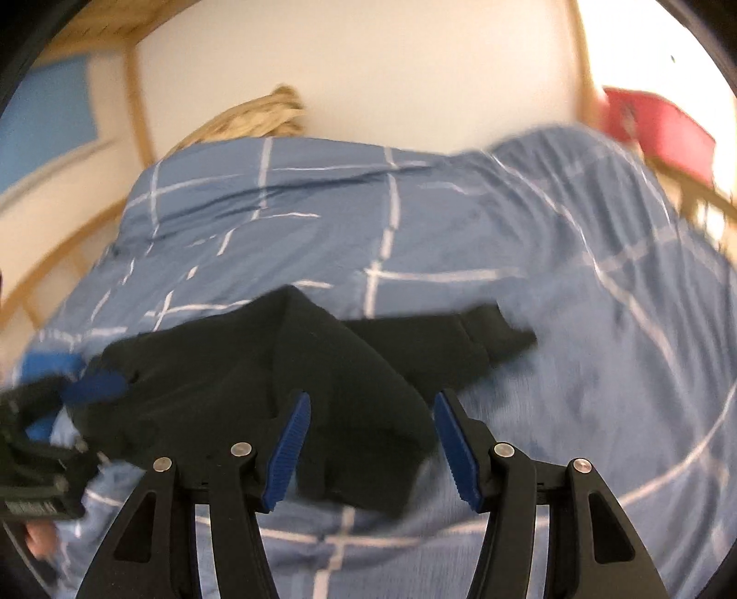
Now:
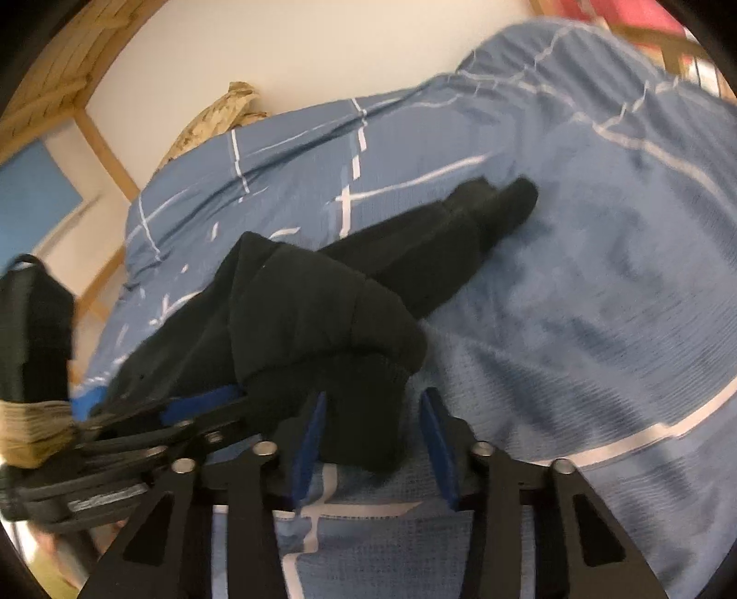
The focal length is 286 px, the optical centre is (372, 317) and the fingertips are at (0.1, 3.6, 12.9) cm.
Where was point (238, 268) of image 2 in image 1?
[285, 324]
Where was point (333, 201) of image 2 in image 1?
[362, 271]
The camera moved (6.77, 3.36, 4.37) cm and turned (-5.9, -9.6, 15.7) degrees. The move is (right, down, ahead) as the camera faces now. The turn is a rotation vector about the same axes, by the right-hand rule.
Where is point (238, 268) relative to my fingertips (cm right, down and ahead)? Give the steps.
Match in image 1: (285, 324)
Lens distortion: too large to triangulate
Estimated depth ≈ 19.0 cm
Right of the camera ≈ -9.7 cm
Down from the camera ≈ -3.6 cm
From the fingertips = (right, down, depth) − fingertips = (-9.7, -3.6, 19.0) − (0.1, 3.6, 12.9) = (-9.8, -7.2, 6.1) cm
Between the fingers? no
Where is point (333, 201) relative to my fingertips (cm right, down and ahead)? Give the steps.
Match in image 1: (362, 271)
Lens distortion: small
With the camera's turn undone = (362, 271) rotated by (5.9, 9.6, -15.7) degrees = (393, 238)
Parallax in x = 393 − 333 = 60 px
Pixels from centre = 393 − 372 = 21 px
Depth = (focal length × move right − pixels from centre × move ahead) ÷ parallax = (286 × 6.77 − 21 × 4.37) ÷ 60 = (1936.22 − 91.77) ÷ 60 = 1844.45 ÷ 60 = 30.7 cm
Right of the camera ≈ -4.5 cm
Down from the camera ≈ -13.4 cm
From the fingertips = (right, down, depth) − fingertips = (-4.5, -13.4, 30.7) − (0.1, 3.6, 12.9) = (-4.6, -17.0, 17.8) cm
Between the fingers? no
